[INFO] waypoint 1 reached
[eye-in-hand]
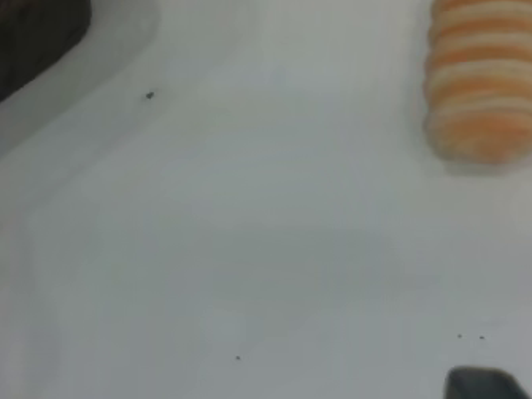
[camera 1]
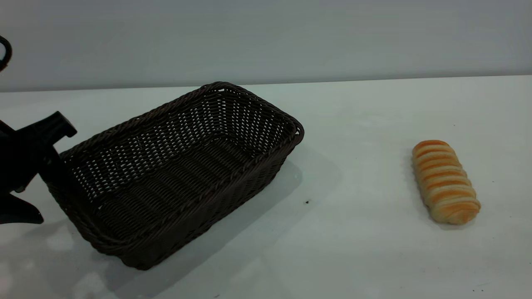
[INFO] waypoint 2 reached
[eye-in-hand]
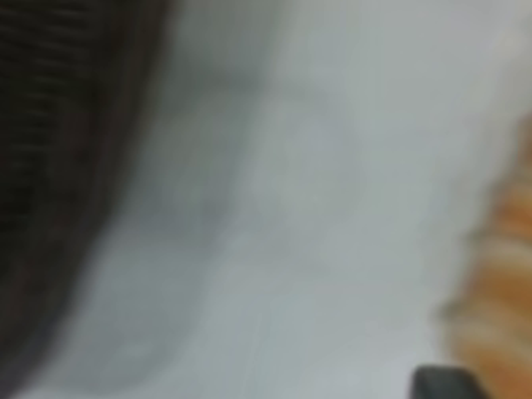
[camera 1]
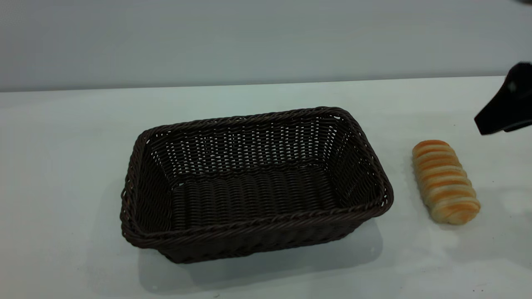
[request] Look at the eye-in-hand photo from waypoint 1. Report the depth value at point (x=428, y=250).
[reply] 47.6 cm
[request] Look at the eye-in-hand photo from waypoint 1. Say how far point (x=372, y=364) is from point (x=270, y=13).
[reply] 22.0 cm
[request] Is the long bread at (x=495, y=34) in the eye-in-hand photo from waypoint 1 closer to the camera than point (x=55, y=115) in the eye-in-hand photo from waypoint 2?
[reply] no
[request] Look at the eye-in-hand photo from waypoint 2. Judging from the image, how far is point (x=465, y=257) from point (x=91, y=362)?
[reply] 12.1 cm
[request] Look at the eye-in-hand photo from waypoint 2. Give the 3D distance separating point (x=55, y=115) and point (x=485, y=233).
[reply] 14.2 cm
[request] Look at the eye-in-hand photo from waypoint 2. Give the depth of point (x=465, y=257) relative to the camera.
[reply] 29.1 cm
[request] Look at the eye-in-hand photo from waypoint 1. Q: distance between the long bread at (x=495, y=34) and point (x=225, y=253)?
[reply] 17.2 cm
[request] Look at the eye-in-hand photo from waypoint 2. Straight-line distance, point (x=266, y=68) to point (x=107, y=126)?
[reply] 10.5 cm
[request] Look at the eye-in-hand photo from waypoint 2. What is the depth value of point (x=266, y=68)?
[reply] 31.2 cm
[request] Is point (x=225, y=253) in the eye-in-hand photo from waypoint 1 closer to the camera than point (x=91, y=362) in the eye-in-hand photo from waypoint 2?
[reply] no
